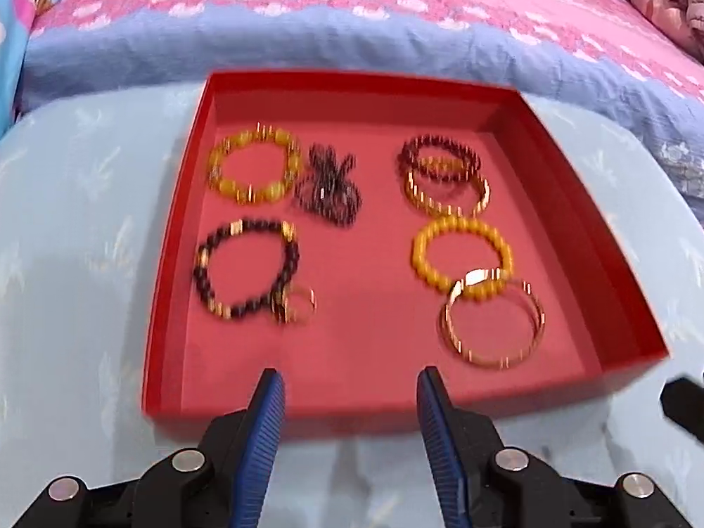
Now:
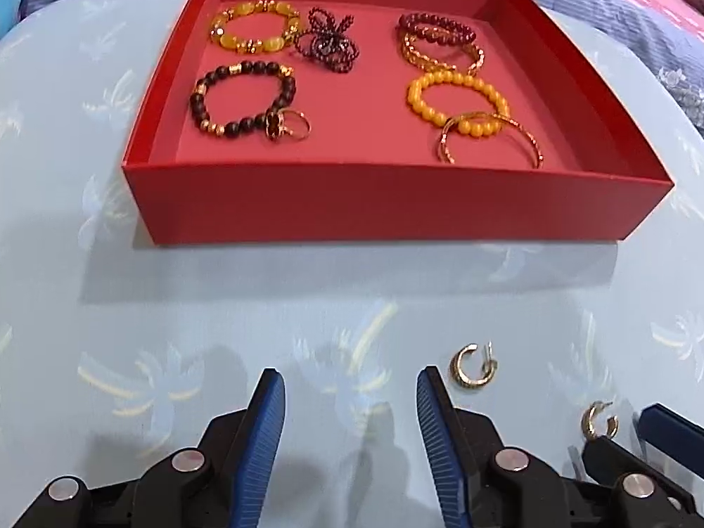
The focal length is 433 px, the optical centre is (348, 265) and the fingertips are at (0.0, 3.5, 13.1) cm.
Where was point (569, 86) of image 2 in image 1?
[570, 217]
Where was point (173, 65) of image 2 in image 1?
[177, 232]
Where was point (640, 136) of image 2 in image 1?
[636, 287]
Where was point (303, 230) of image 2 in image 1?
[314, 438]
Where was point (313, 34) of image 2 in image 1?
[314, 180]
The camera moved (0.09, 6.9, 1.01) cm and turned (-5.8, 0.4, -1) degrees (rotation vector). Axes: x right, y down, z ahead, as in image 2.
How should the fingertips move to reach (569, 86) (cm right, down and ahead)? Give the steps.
Same point in image 1: (570, 217)
Lens distortion: too large to triangulate
Estimated depth ≈ 23.9 cm
Right of the camera ≈ 14.4 cm
Down from the camera ≈ -11.7 cm
From the fingertips = (right, down, depth) − fingertips = (14.4, -11.7, 23.9) − (0.0, 3.5, 13.1) = (14.4, -15.2, 10.8) cm
Between the fingers? no
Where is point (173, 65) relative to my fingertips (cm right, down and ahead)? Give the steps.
Same point in image 1: (177, 232)
Lens distortion: too large to triangulate
Estimated depth ≈ 18.1 cm
Right of the camera ≈ -8.5 cm
Down from the camera ≈ -9.7 cm
From the fingertips = (right, down, depth) − fingertips = (-8.5, -9.7, 18.1) − (0.0, 3.5, 13.1) = (-8.5, -13.2, 5.0) cm
Between the fingers? no
